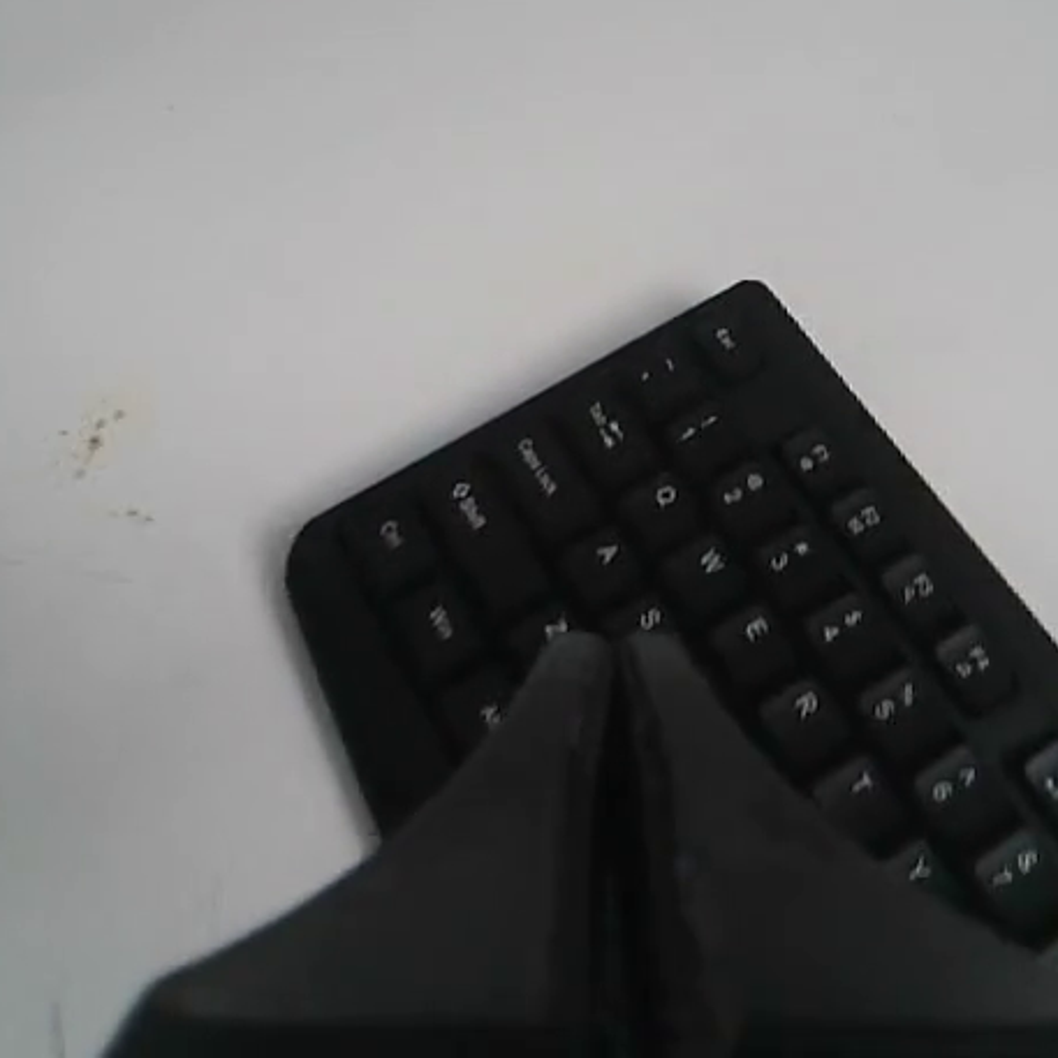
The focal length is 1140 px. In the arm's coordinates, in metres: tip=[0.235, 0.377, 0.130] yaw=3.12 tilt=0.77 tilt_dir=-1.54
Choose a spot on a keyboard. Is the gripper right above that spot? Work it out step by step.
Keyboard: at (700, 489)
Going straight down, the gripper lands at: (619, 875)
Gap right in the picture ≈ 0.018 m
Gap up in the picture ≈ 0.084 m
Picture right, in the arm's axes = (cos(yaw), sin(yaw)) = (cos(3.12), sin(3.12)) = (-1.000, 0.022)
Picture up, in the arm's axes = (-sin(yaw), cos(yaw)) = (-0.022, -1.000)
Move = gap right × picture right + gap up × picture up = 0.018 × (-1.000, 0.022) + 0.084 × (-0.022, -1.000) = (-0.020, -0.084) m
Goal = tip + move = (0.235, 0.377) + (-0.020, -0.084) = (0.215, 0.293) m
Length of the move = √((-0.020)² + (-0.084)²) = 0.086 m
Lined up (within 0.02 m)? 0.086 ≥ 0.02, so no
